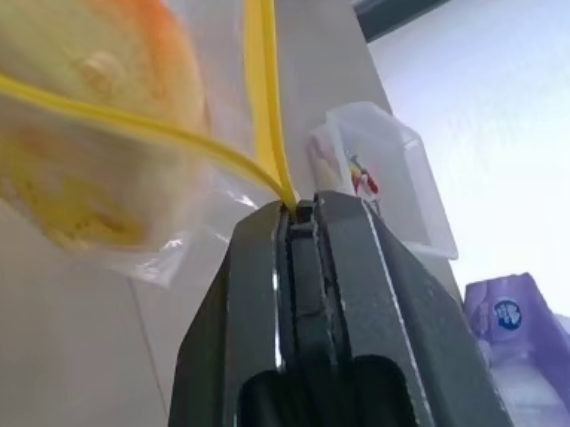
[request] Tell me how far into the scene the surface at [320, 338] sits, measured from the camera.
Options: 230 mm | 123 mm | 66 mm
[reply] 66 mm
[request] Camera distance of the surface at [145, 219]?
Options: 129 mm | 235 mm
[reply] 129 mm
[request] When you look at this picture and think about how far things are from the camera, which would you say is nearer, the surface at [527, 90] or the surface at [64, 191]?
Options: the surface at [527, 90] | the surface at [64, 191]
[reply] the surface at [64, 191]
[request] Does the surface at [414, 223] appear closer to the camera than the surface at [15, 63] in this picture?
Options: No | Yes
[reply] No
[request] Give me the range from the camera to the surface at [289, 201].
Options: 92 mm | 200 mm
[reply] 92 mm
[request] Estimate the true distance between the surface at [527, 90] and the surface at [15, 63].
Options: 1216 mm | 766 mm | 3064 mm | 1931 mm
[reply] 766 mm
